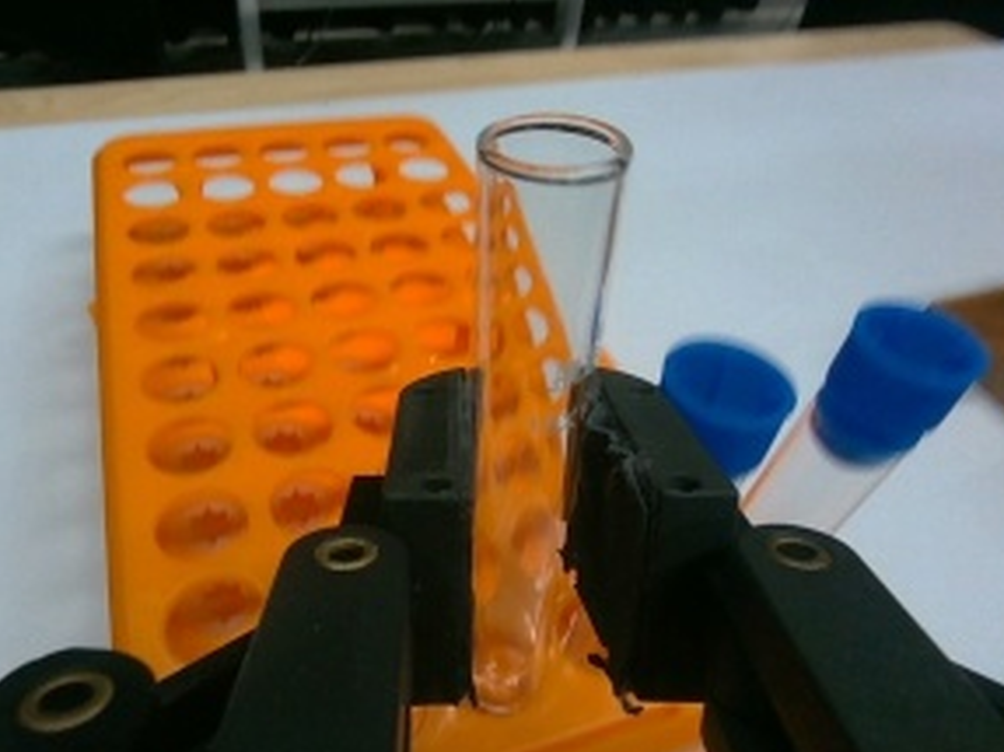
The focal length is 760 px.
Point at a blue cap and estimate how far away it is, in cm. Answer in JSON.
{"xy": [911, 362], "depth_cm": 9.5}
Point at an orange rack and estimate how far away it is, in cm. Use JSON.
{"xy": [288, 232], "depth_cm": 23.2}
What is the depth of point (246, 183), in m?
0.260
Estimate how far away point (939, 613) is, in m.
0.209
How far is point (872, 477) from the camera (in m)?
0.108
